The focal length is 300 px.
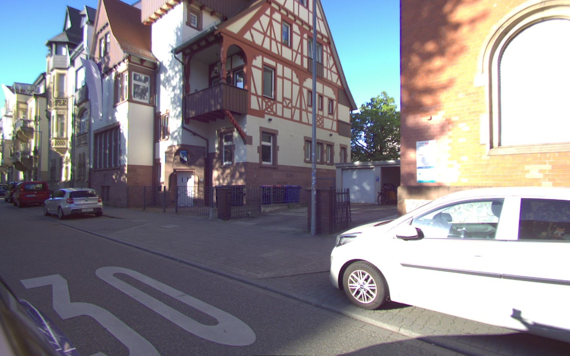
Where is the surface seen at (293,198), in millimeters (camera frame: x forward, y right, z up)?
(15907, 690, -1104)

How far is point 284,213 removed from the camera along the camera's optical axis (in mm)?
14342

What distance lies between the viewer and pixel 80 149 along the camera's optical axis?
78.7 feet

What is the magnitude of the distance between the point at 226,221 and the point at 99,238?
4.22 meters

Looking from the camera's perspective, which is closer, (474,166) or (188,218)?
(474,166)

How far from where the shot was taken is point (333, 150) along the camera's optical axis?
74.0 ft

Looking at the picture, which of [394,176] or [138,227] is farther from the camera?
[394,176]

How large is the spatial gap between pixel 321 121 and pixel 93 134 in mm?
16913

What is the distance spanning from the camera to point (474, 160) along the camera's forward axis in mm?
6050

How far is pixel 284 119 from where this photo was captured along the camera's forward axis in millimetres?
18331

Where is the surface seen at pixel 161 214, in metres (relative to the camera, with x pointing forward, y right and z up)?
(14.64, -5.86, -1.83)

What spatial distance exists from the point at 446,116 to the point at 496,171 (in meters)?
1.47

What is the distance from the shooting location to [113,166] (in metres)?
20.0

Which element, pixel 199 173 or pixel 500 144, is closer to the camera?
pixel 500 144

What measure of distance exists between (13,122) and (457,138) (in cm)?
5156

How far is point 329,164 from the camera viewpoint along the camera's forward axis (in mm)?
22478

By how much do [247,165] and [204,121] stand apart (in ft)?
14.6

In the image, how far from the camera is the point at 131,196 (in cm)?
1794

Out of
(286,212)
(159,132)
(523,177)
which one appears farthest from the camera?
(159,132)

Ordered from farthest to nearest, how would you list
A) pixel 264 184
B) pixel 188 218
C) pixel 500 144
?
1. pixel 264 184
2. pixel 188 218
3. pixel 500 144

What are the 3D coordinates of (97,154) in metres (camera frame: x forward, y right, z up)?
(21.88, -13.49, 1.60)

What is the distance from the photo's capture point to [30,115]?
37.5m

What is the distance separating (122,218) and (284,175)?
9.07 m
